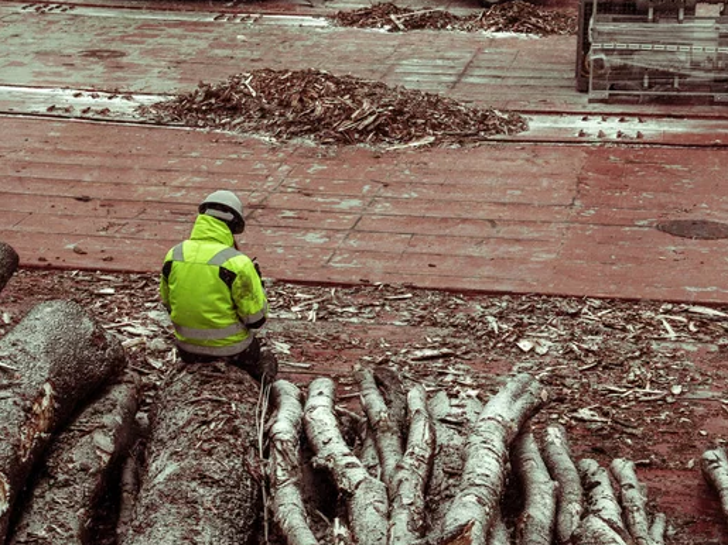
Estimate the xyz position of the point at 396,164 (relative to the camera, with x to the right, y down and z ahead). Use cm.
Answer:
(39, -130, 1492)

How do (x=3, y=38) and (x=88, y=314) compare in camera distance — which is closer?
(x=88, y=314)

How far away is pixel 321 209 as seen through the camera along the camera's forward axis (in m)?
13.5

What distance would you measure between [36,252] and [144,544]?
6137 mm

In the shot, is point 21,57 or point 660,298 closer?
point 660,298

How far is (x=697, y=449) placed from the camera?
8.62m

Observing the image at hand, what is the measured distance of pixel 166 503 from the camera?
701cm

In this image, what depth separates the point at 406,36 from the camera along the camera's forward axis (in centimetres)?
2206

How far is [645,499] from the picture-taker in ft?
25.1

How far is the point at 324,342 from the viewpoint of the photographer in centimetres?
1036

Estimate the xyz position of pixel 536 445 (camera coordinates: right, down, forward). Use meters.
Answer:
(1.12, 1.13, 8.08)

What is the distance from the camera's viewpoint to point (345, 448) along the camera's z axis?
7676 mm

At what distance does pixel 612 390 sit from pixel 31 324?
4300 millimetres

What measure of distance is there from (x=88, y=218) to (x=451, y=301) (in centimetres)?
437

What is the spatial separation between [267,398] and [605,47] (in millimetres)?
10455

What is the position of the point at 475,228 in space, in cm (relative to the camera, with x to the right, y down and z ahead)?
(116, -46, 1292)

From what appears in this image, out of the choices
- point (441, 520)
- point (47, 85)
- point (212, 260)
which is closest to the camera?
point (441, 520)

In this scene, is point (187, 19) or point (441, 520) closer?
point (441, 520)

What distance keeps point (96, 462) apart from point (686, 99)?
12.1 meters

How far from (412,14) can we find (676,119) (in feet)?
25.4

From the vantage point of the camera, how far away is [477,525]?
255 inches

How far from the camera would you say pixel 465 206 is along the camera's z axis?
532 inches

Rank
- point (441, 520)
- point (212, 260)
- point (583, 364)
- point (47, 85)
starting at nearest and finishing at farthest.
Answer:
1. point (441, 520)
2. point (212, 260)
3. point (583, 364)
4. point (47, 85)
